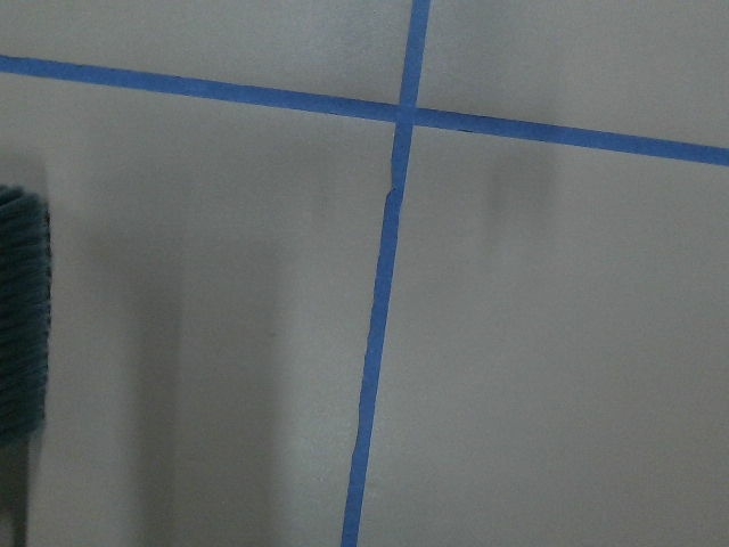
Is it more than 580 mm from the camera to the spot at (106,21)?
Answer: No
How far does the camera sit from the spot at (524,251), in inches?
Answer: 12.4 in
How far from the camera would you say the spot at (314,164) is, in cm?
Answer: 30.7 cm
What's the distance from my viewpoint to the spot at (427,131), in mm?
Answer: 306 mm
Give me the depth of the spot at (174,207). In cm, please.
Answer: 30.8 cm
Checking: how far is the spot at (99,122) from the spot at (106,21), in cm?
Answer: 5.6 cm
